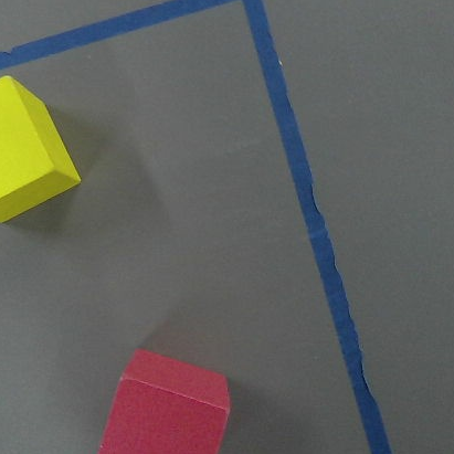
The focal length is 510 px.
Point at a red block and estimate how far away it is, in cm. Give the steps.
Pixel: (166, 425)
Edge pixels: (112, 410), (220, 442)
Apparent size = √((220 − 112)² + (442 − 410)²) = 113 px
True size ≈ 4.8 cm
Depth = focal length × true size / apparent size = 510 × 4.8 / 113 = 21.7 cm
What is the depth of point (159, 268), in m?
0.273
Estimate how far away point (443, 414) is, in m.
0.263
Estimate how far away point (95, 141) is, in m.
0.276
